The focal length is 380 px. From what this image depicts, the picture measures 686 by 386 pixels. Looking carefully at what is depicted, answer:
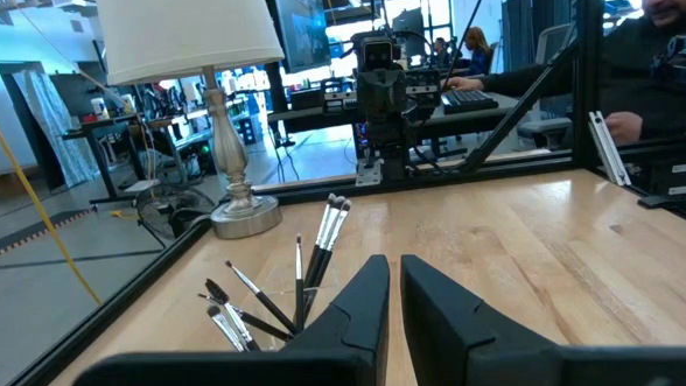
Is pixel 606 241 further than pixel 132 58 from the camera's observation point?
No

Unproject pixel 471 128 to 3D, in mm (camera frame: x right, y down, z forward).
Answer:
(361, -179, 1053)

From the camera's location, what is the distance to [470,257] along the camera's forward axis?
48.7 cm

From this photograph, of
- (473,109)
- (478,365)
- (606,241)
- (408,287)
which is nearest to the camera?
(478,365)

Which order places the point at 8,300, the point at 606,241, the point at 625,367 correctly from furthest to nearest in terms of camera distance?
the point at 8,300 → the point at 606,241 → the point at 625,367

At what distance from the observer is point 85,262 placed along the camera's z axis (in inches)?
114.71

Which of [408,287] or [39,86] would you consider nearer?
[408,287]

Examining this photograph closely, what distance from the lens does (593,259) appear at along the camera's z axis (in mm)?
432

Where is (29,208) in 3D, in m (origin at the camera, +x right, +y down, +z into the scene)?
(-3.722, 0.182, 4.548)

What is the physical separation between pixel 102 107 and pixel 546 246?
421.4 centimetres

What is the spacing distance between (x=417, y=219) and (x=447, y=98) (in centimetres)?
67.0

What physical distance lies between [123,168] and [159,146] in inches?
30.19

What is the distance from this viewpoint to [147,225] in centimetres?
288.7

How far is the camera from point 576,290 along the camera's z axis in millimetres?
385

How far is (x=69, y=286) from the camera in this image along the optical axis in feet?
8.605

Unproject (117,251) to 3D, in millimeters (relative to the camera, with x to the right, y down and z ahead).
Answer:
(-1773, 460, 2989)

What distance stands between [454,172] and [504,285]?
39.2 cm

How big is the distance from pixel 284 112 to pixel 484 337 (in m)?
1.193

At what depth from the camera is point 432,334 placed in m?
0.075

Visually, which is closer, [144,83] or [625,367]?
[625,367]

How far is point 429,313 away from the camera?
0.075 m

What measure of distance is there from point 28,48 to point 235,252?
5468 mm

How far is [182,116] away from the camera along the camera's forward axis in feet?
11.495
